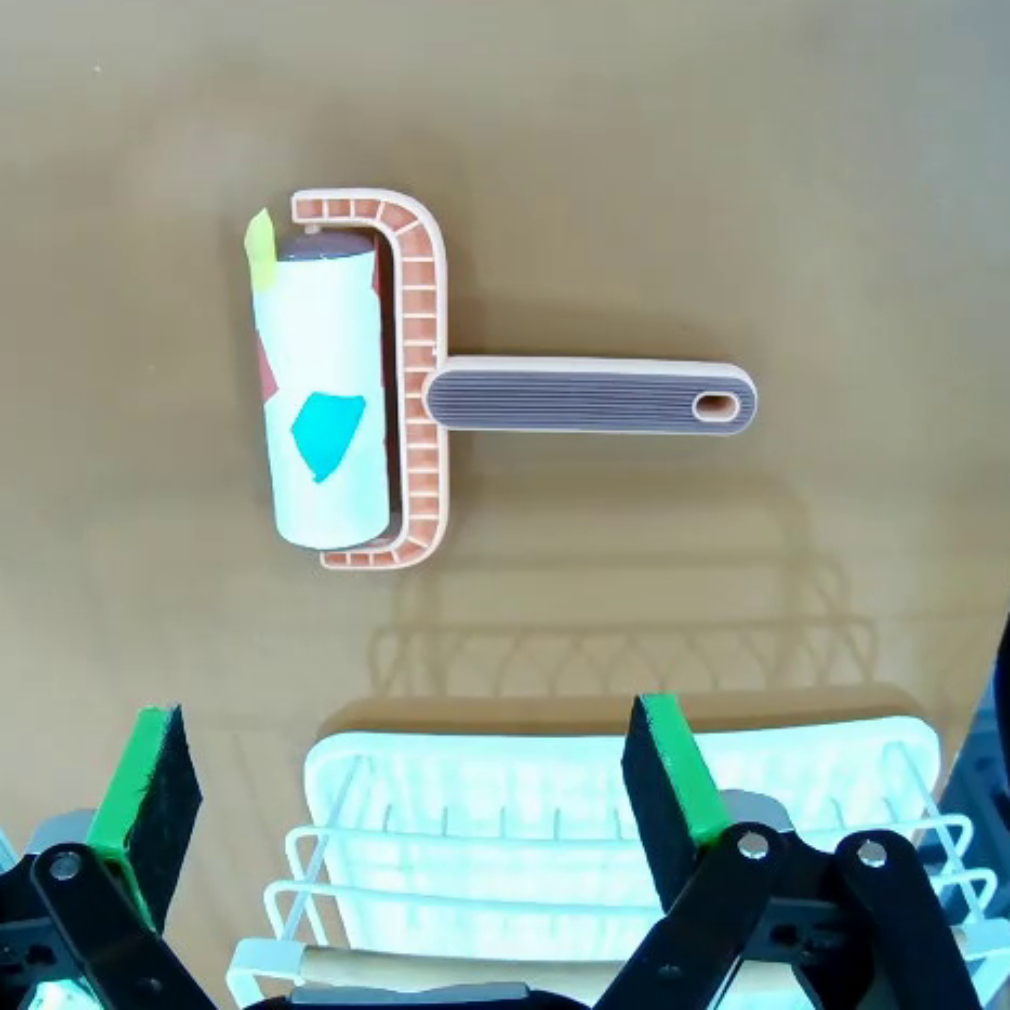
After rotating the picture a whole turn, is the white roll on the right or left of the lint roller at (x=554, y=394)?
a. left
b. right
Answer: a.
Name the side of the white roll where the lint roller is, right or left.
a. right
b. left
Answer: a.
